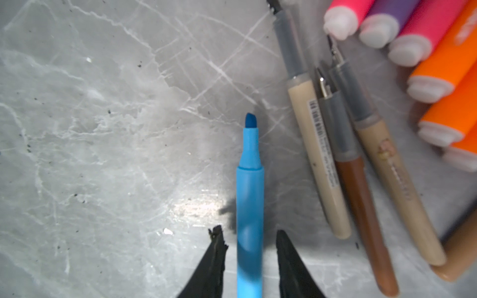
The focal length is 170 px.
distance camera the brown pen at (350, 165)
About 8.3 centimetres.
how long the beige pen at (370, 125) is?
About 12.5 centimetres.
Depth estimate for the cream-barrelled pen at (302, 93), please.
About 8.1 centimetres.
